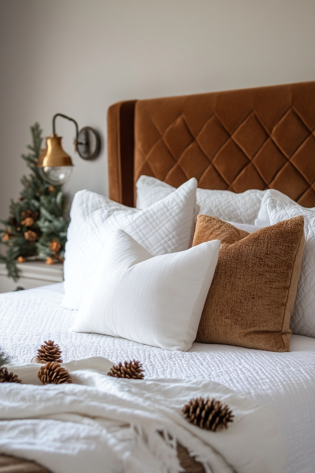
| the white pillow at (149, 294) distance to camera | 7.2 feet |
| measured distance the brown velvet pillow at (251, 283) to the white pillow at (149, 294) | 1.1 feet |
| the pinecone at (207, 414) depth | 5.5 feet |
